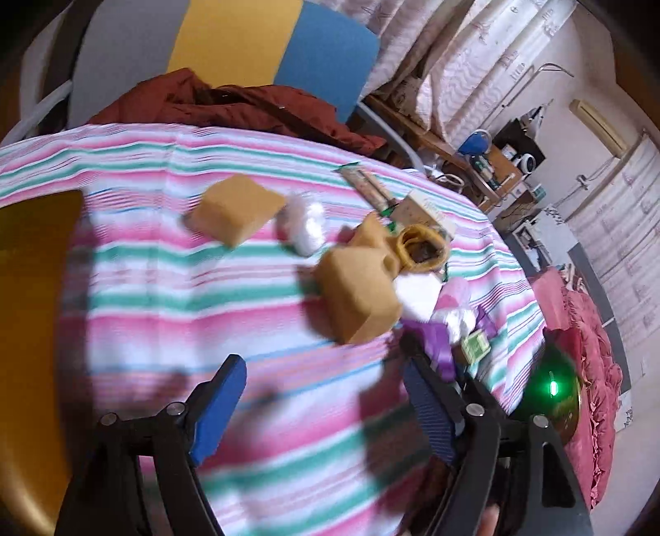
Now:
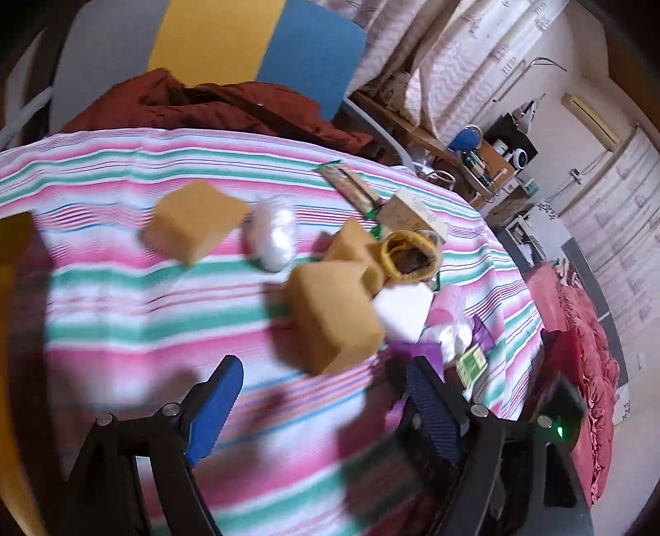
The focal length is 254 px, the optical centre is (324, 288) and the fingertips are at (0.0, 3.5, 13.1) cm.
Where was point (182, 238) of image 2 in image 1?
[229, 222]
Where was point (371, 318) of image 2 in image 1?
[391, 295]
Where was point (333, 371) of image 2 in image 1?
[356, 342]
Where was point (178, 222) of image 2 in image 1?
[226, 208]
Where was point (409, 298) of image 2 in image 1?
[420, 286]
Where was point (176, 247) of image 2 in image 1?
[222, 230]
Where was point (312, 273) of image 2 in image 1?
[341, 257]
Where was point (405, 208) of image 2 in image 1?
[417, 207]
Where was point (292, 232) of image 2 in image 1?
[323, 222]
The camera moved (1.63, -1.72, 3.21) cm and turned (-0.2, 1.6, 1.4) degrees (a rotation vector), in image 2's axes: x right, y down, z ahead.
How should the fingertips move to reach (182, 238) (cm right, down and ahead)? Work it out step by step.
Same point in image 1: (229, 222)
Lens distortion: too large to triangulate
Depth: about 15.5 cm
Right of the camera: about -9.9 cm
Down from the camera: about -3.5 cm
From the fingertips = (right, down, depth) - fingertips = (-9.9, -3.5, 15.5) - (0.0, 3.5, 13.1) = (-9.9, -7.0, 2.4) cm
Would closing now pinch that exact spot? no
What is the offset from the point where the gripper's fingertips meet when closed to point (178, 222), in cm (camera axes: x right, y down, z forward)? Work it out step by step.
Same point in image 1: (226, 208)
Lens distortion: too large to triangulate
Depth: about 15.4 cm
Right of the camera: about -10.3 cm
Down from the camera: about -4.7 cm
From the fingertips = (right, down, depth) - fingertips = (-10.3, -4.7, 15.4) - (0.0, 3.5, 13.1) = (-10.3, -8.2, 2.3) cm
Would closing now pinch that exact spot? no
